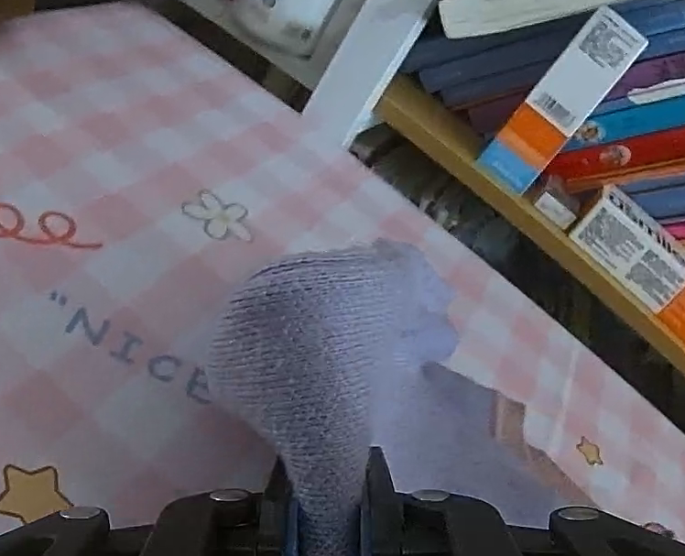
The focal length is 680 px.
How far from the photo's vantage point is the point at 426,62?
51.8 cm

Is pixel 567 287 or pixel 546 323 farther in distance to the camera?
pixel 567 287

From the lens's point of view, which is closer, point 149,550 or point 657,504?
point 149,550

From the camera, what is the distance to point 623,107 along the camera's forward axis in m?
0.47

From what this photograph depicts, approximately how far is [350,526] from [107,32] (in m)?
0.42

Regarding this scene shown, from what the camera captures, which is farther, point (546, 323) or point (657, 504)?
point (546, 323)

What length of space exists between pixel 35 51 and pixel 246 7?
211 millimetres

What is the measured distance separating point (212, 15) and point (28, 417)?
43.8cm

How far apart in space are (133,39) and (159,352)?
277mm

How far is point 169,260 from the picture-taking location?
306 millimetres

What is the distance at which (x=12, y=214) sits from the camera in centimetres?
27.4

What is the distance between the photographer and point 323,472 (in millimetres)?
123

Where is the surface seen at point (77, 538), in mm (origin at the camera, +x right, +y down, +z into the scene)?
(-36, 35, 83)

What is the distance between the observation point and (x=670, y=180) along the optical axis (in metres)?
0.47

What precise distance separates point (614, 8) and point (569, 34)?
0.143 feet

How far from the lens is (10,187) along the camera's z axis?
286mm

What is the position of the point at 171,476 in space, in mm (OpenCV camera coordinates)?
(-59, 69, 227)

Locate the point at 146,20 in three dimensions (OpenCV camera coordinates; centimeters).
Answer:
(-14.7, -19.5, 47.7)

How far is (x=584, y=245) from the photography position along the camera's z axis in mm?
463

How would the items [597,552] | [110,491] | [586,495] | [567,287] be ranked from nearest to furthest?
[597,552] < [110,491] < [586,495] < [567,287]

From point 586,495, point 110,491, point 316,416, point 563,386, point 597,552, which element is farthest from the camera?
point 563,386

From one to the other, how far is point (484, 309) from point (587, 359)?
8.9 cm

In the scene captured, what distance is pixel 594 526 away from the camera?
0.289 feet
